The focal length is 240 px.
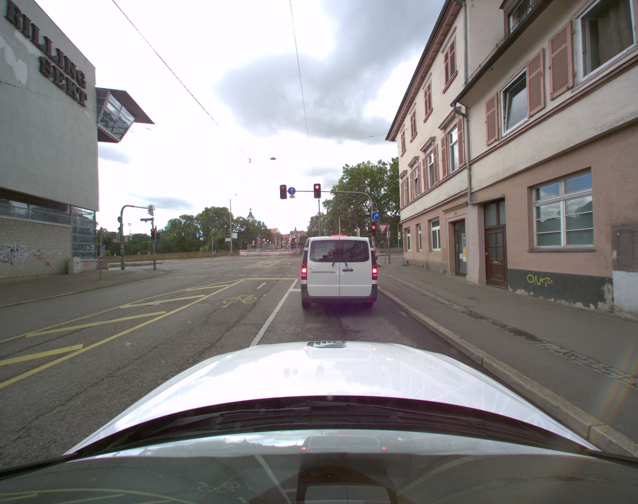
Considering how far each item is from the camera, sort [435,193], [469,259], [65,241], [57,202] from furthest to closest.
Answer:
[65,241]
[57,202]
[435,193]
[469,259]

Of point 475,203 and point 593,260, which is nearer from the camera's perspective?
point 593,260

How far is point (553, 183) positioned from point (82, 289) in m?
17.9

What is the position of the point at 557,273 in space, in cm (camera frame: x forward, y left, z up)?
(602, -591, -58)

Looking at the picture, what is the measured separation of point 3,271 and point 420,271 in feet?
73.2

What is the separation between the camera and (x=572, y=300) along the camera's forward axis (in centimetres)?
566

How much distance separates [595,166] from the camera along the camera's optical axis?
5109 millimetres

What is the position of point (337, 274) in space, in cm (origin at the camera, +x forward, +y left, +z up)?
(556, -32, -54)

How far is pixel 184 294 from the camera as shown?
8.35 m

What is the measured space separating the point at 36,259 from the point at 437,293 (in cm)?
2187

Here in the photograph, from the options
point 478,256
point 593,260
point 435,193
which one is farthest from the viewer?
point 435,193

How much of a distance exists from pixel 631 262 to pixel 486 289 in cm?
372

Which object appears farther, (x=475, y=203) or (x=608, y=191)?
(x=475, y=203)

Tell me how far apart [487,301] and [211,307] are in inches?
293

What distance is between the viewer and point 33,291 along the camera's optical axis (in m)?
10.2

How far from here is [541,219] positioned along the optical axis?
6.58 meters

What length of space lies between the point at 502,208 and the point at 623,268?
12.6 feet

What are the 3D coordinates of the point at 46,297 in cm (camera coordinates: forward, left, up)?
(917, 1065, -178)

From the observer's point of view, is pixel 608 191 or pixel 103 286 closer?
pixel 608 191

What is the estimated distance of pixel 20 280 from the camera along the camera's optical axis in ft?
43.9

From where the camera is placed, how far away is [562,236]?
238 inches

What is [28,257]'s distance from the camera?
13.8 metres

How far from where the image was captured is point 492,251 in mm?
8766
